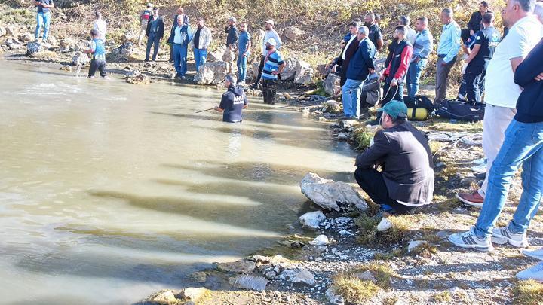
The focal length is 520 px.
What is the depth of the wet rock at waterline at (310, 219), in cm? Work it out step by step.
Edge pixels: (298, 218), (325, 218)
Physical size ≈ 30.1 cm
Size in the image = 325 - 298 = 27 px
Distance = focal length · physical size / size in the image = 520 · 30.1 / 27 = 579.7 cm
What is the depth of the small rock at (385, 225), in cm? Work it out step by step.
Edge pixels: (387, 218), (378, 231)
Physical size ≈ 15.9 cm
Size in the image = √((387 - 378)² + (231 - 218)²) = 16 px
Distance = focal length · physical size / size in the image = 520 · 15.9 / 16 = 516.8 cm
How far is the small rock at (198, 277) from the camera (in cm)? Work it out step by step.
Edge pixels: (190, 277), (207, 277)
Physical size ≈ 14.6 cm
Size in the image = 207 - 190 = 17 px
Distance = focal length · physical size / size in the image = 520 · 14.6 / 17 = 446.6 cm
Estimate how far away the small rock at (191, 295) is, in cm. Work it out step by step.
Edge pixels: (179, 293), (204, 294)
Physical size ≈ 19.2 cm
Size in the image = √((204 - 179)² + (294 - 293)²) = 25 px
Distance = focal length · physical size / size in the image = 520 · 19.2 / 25 = 399.4 cm
